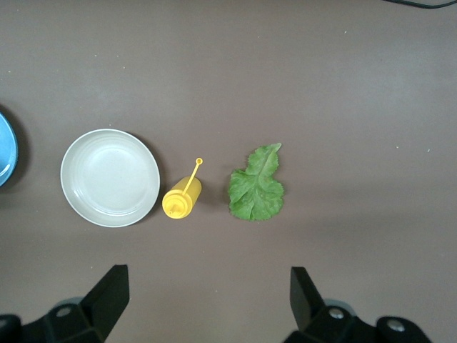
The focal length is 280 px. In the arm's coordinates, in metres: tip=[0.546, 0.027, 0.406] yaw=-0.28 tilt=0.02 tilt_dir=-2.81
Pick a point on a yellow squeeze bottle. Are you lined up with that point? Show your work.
Yellow squeeze bottle: pixel (178, 201)
Where the gripper would land: (225, 177)
Gap right in the picture ≈ -0.067 m
Gap up in the picture ≈ -0.015 m
Picture right, in the arm's axes = (cos(yaw), sin(yaw)) = (cos(-0.28), sin(-0.28)) = (0.961, -0.276)
Picture up, in the arm's axes = (-sin(yaw), cos(yaw)) = (0.276, 0.961)
Move = gap right × picture right + gap up × picture up = -0.067 × (0.961, -0.276) + (-0.015) × (0.276, 0.961) = (-0.069, 0.004) m
New position = tip + move = (0.546, 0.027) + (-0.069, 0.004) = (0.477, 0.031) m
Length of the move = √((-0.069)² + 0.004²) = 0.069 m
Lined up (within 0.02 m)? 0.069 ≥ 0.02, so no
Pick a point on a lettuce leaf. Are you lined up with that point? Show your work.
Lettuce leaf: pixel (255, 194)
Where the gripper would land: (225, 177)
Gap right in the picture ≈ 0.061 m
Gap up in the picture ≈ -0.035 m
Picture right, in the arm's axes = (cos(yaw), sin(yaw)) = (cos(-0.28), sin(-0.28)) = (0.961, -0.276)
Picture up, in the arm's axes = (-sin(yaw), cos(yaw)) = (0.276, 0.961)
Move = gap right × picture right + gap up × picture up = 0.061 × (0.961, -0.276) + (-0.035) × (0.276, 0.961) = (0.049, -0.050) m
New position = tip + move = (0.546, 0.027) + (0.049, -0.050) = (0.595, -0.023) m
Length of the move = √(0.049² + (-0.050)²) = 0.070 m
Lined up (within 0.02 m)? 0.070 ≥ 0.02, so no
